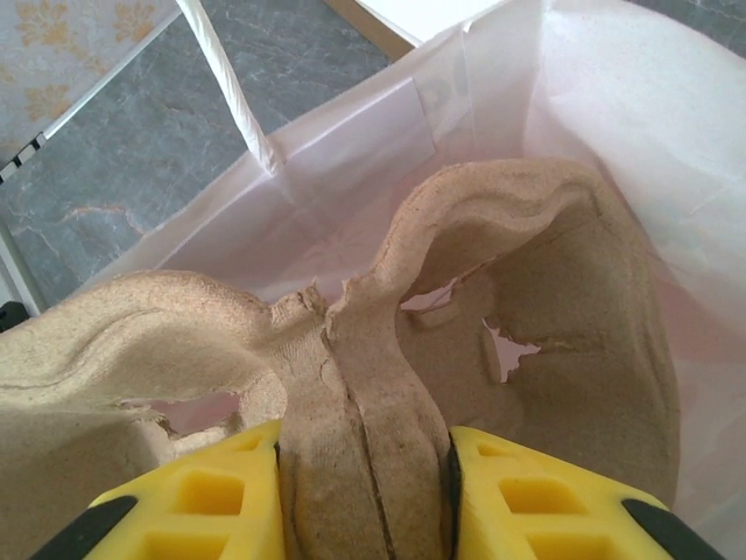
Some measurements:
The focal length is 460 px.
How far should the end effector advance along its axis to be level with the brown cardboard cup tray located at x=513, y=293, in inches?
About 2.2 in
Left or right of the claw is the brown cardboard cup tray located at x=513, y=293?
Right
